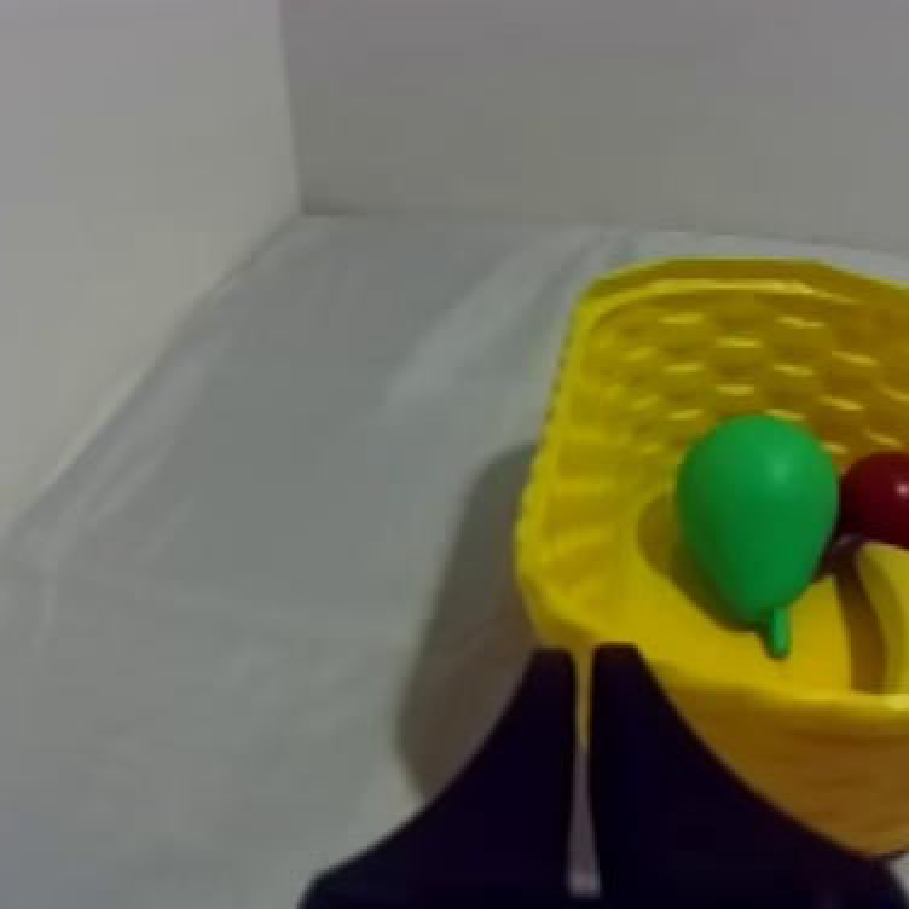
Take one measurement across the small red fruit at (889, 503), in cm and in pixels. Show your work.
Physical size ≈ 3.6 cm
Edge pixels: (883, 539), (899, 453)
Apparent size = √((899 − 883)² + (539 − 453)²) = 87 px
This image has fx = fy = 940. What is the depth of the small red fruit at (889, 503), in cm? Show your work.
Depth = focal length × physical size ÷ apparent size = 940 × 3.6 ÷ 87 = 38.9 cm
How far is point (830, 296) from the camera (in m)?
0.385
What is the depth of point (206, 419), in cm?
51.5
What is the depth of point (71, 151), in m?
0.455
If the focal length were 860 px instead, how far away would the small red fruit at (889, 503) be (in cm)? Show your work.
Depth = focal length × physical size ÷ apparent size = 860 × 3.6 ÷ 87 = 35.6 cm
